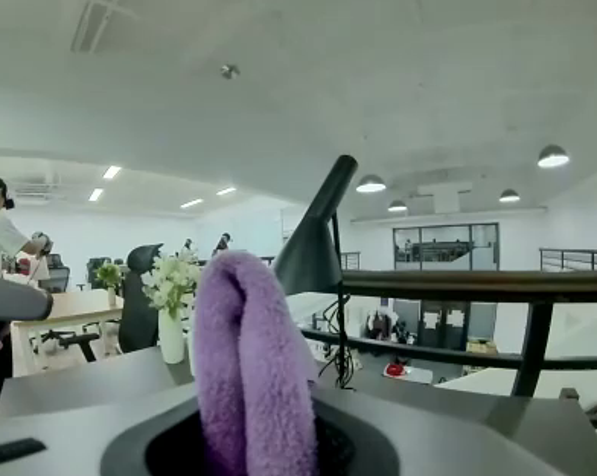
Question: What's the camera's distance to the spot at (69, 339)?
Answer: 79.8 cm

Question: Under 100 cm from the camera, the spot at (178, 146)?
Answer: no

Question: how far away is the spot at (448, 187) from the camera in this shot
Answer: 525.3 cm

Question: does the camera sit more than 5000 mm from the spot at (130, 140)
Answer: no

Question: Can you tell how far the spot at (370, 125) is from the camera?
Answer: 375.1 cm

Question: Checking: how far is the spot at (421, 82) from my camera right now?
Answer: 282.3 cm

